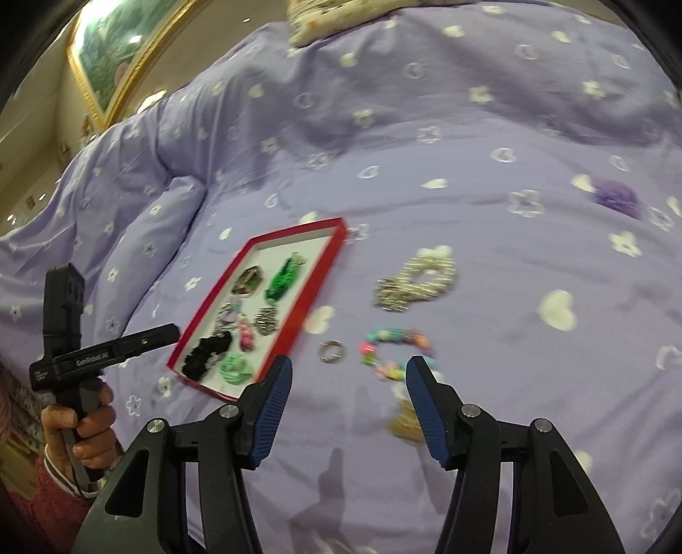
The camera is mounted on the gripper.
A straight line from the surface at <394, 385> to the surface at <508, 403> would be 0.092 meters long.
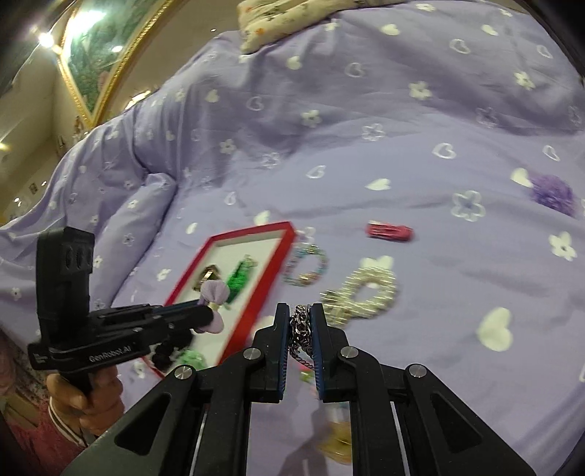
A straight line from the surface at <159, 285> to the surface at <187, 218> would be 0.242 meters long.
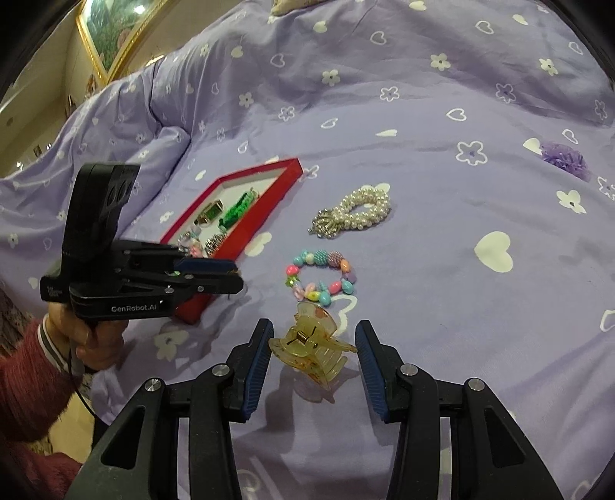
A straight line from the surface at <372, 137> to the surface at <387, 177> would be 0.119 meters long.
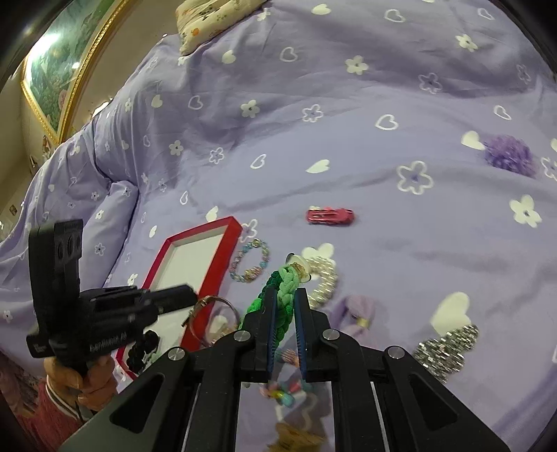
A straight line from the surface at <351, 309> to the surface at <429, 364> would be 0.079 meters long.
